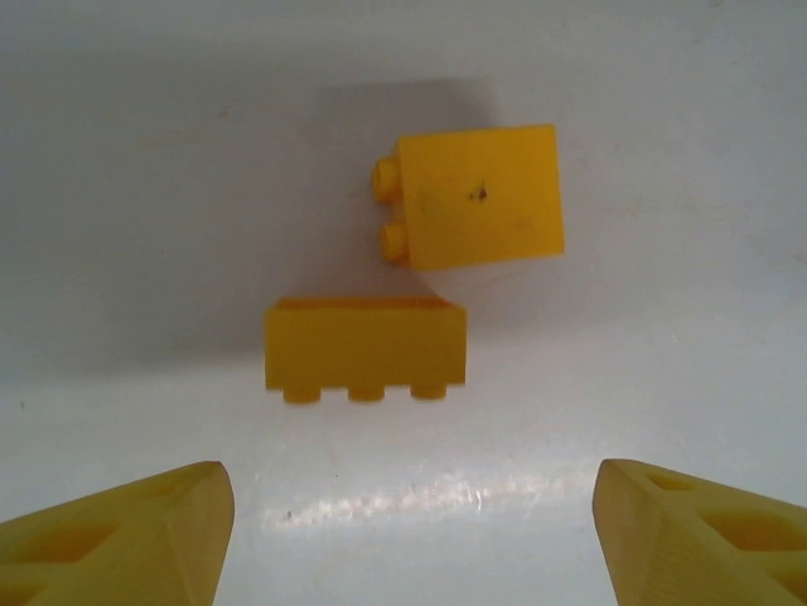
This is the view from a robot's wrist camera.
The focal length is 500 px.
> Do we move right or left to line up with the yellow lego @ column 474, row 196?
right
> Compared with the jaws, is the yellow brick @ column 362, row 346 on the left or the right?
left
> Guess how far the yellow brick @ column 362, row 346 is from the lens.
11.6cm
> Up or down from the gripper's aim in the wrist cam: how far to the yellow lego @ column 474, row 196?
up by 4.4cm
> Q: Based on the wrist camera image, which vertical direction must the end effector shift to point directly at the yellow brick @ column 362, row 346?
up
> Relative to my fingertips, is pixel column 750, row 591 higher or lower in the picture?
lower
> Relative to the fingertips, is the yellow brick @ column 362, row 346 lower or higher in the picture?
higher
